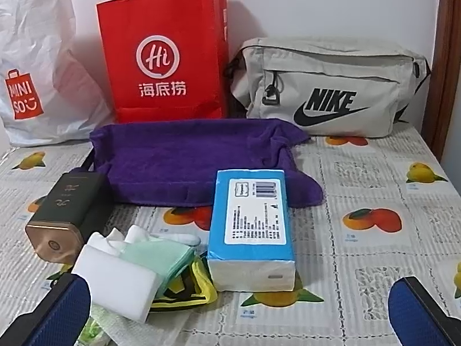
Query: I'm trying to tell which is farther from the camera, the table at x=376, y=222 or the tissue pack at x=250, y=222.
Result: Of the table at x=376, y=222 and the tissue pack at x=250, y=222, the more remote from the camera is the table.
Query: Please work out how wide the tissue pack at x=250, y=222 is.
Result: The width across the tissue pack at x=250, y=222 works out to 8.7 cm.
